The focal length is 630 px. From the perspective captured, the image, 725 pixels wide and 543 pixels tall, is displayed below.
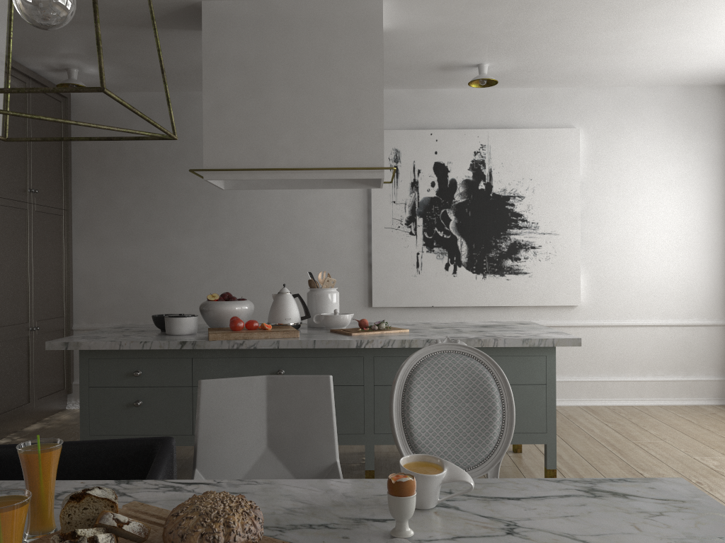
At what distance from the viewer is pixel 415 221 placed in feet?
15.3

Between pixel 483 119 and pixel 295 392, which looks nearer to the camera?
pixel 295 392

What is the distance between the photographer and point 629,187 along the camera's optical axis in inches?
184

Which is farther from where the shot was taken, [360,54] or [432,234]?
[432,234]

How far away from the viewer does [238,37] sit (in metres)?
3.12

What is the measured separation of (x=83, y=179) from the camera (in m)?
4.73

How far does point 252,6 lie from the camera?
10.2ft

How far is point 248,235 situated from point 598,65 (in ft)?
8.92

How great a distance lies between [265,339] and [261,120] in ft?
3.62

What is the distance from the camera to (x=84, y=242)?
4.73 m

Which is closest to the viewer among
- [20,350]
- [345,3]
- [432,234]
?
[345,3]

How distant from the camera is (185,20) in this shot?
3.36 m

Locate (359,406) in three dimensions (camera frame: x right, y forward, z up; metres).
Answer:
(-0.01, 2.85, -0.62)

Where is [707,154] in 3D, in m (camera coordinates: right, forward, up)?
(2.57, 4.68, 0.87)

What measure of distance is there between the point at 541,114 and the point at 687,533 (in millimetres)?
4040

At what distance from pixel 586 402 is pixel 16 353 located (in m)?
3.96

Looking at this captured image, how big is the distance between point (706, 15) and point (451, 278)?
2.26 m

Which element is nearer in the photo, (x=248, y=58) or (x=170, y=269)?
(x=248, y=58)

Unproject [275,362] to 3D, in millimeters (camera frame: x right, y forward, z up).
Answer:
(-397, 2853, -413)

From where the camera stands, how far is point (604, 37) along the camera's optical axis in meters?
3.67

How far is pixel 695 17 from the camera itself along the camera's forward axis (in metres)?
3.38

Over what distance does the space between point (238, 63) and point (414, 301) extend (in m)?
2.23

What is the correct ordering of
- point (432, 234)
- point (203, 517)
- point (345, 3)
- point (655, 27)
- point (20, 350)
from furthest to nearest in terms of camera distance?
point (432, 234), point (20, 350), point (655, 27), point (345, 3), point (203, 517)
